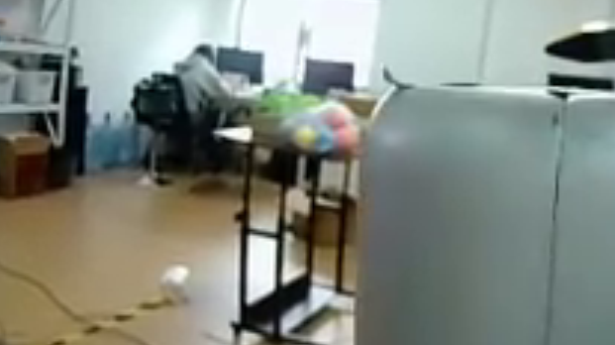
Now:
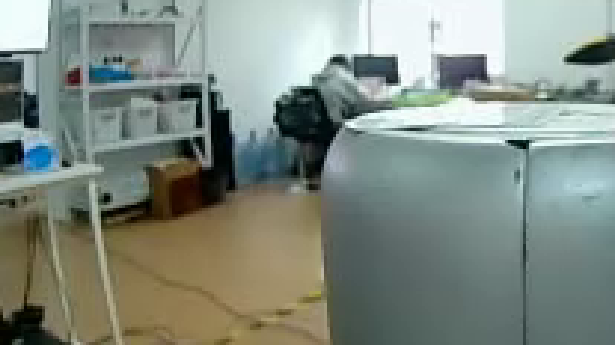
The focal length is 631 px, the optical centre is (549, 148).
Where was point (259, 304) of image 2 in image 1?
[97, 306]
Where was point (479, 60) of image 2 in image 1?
[346, 69]
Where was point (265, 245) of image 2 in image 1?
[109, 240]
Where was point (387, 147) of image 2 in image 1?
moved
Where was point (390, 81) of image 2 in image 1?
[253, 80]
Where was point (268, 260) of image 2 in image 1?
[111, 257]
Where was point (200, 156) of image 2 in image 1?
[52, 133]
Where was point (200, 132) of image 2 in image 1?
[55, 107]
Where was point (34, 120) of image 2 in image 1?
out of view
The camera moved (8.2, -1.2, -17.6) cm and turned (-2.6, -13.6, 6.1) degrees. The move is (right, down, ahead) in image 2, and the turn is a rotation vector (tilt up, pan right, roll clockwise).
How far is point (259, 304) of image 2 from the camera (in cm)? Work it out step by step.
In image 1: (97, 306)
Lens distortion: too large to triangulate
Estimated depth ≈ 249.1 cm
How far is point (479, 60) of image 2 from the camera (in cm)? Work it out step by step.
In image 1: (346, 69)
Lens distortion: too large to triangulate
Estimated depth ≈ 517.4 cm
